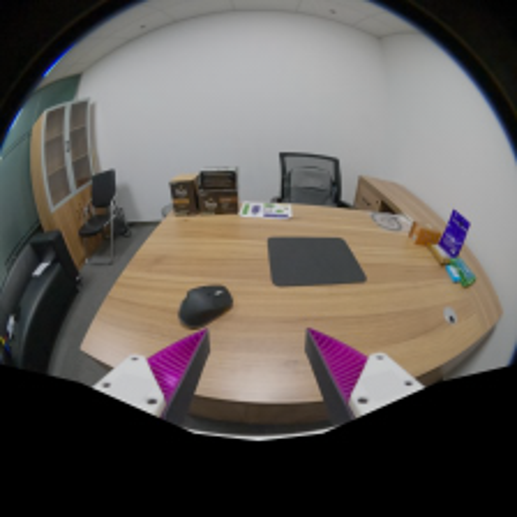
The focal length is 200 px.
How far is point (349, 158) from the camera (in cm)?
162.3
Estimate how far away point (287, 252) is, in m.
0.562
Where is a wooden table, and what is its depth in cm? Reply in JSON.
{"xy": [278, 312], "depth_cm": 40.6}
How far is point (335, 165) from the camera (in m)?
1.216
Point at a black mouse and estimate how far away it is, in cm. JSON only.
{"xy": [206, 303], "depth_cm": 37.1}
